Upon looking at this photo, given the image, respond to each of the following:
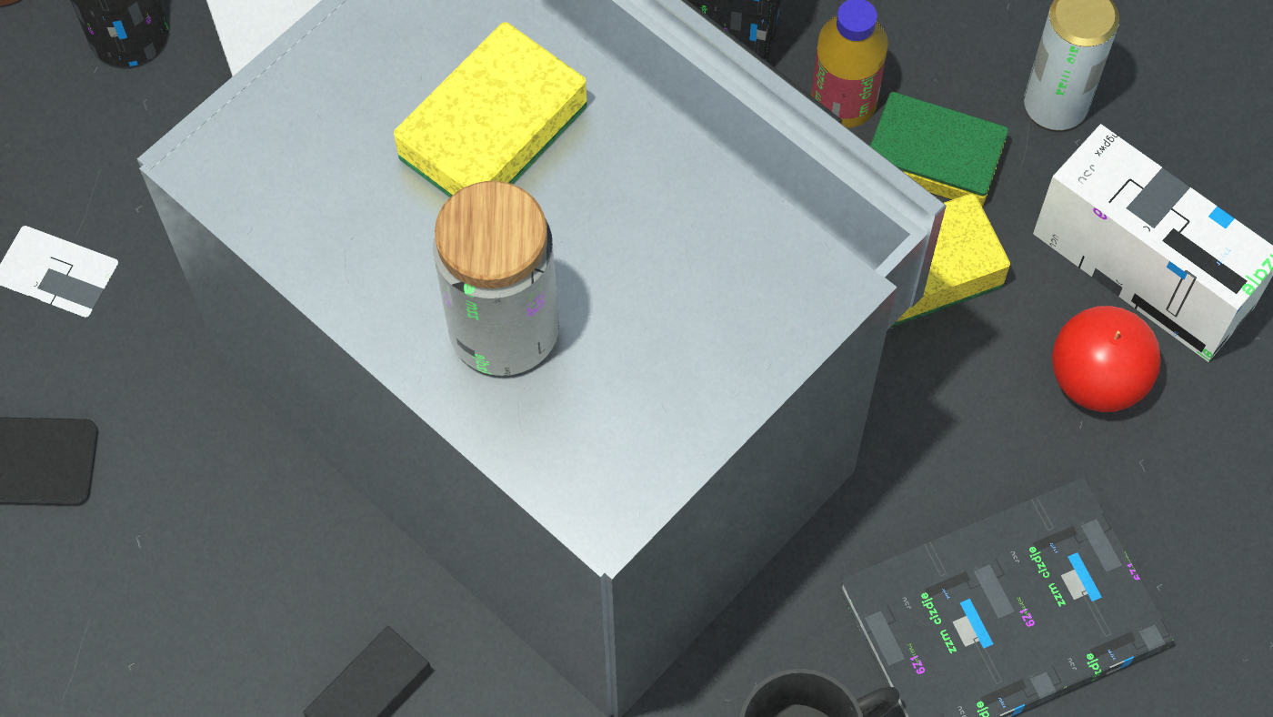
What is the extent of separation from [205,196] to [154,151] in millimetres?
48

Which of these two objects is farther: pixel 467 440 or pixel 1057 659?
pixel 1057 659

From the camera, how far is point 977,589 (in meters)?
1.616

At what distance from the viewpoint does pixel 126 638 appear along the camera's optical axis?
5.328ft

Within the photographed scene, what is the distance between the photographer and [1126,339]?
1.639 metres

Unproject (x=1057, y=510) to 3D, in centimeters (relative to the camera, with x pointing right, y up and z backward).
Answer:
(31.1, -11.3, -164.1)

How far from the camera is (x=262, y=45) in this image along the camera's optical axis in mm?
1790

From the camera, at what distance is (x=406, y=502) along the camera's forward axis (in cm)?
157.0

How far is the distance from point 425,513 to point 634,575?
0.253 meters

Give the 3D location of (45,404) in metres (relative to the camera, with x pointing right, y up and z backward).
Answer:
(-0.453, -0.035, -1.701)

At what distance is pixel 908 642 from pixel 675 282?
14.59 inches

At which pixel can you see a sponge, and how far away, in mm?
[492,114], 1402 mm

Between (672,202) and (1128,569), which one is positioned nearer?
(672,202)

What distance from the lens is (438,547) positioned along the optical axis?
5.256 feet

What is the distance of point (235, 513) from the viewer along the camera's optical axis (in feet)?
5.458

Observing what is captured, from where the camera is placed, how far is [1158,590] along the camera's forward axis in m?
1.635

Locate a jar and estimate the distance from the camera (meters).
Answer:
[496, 277], 1.244 meters

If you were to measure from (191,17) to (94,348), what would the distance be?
307 mm

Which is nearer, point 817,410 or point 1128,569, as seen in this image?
point 817,410
